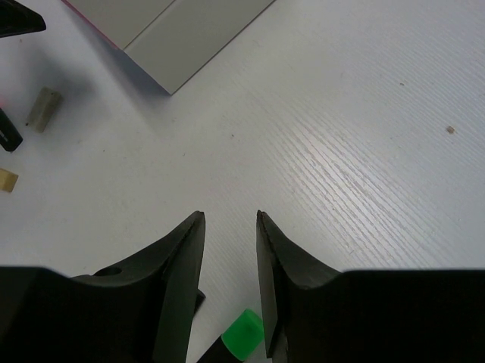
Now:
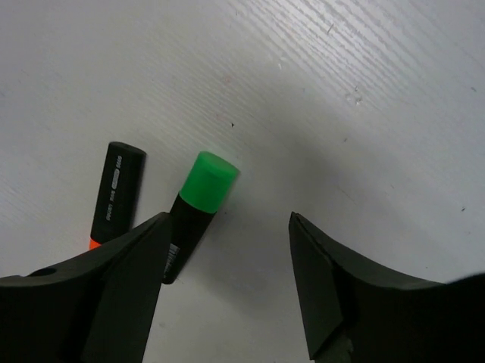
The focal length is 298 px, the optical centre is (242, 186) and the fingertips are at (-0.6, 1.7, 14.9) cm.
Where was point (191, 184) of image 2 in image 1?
[231, 332]
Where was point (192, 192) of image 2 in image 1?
[231, 338]
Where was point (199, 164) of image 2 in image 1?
[243, 318]
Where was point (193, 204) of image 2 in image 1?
[229, 348]
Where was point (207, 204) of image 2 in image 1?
[239, 352]
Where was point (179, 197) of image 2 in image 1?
[220, 338]
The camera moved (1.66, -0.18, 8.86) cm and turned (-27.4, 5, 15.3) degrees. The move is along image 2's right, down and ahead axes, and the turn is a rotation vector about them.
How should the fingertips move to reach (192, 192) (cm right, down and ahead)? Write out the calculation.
Match in image 1: (231, 338)
Lens distortion: small
Corrected for the turn = (231, 338) rotated by (27.4, -5, -15.3) degrees = (226, 187)
Parallax in x = 226 - 192 = 34 px
Pixels from centre = 226 - 242 = -16 px
Depth = (focal length · move right - pixels from centre · move ahead) / parallax = (298 · 1.66 - (-16) · 8.86) / 34 = (494.68 - (-141.76)) / 34 = 636.44 / 34 = 18.7 cm
Right of the camera = (x - centre x) · depth / focal length = (192 - 242) · 18.7 / 298 = -3.1 cm
Down from the camera = (y - centre y) · depth / focal length = (192 - 186) · 18.7 / 298 = 0.4 cm
From the fingertips = (right, down, depth) - fingertips = (-3.1, 0.4, 18.7) - (-0.6, 1.7, 14.9) = (-2.5, -1.3, 3.8) cm
Would closing now pinch that exact spot? no
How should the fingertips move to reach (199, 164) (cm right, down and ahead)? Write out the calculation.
Match in image 1: (243, 318)
Lens distortion: small
Corrected for the turn = (243, 318) rotated by (27.4, -5, -15.3) degrees = (231, 168)
Parallax in x = 231 - 199 = 32 px
Pixels from centre = 231 - 242 = -11 px
Depth = (focal length · move right - pixels from centre · move ahead) / parallax = (298 · 1.66 - (-11) · 8.86) / 32 = (494.68 - (-97.46)) / 32 = 592.14 / 32 = 18.5 cm
Right of the camera = (x - centre x) · depth / focal length = (199 - 242) · 18.5 / 298 = -2.7 cm
Down from the camera = (y - centre y) · depth / focal length = (164 - 186) · 18.5 / 298 = -1.4 cm
From the fingertips = (right, down, depth) - fingertips = (-2.7, -1.4, 18.5) - (-0.6, 1.7, 14.9) = (-2.1, -3.1, 3.6) cm
Would closing now pinch that exact spot? no
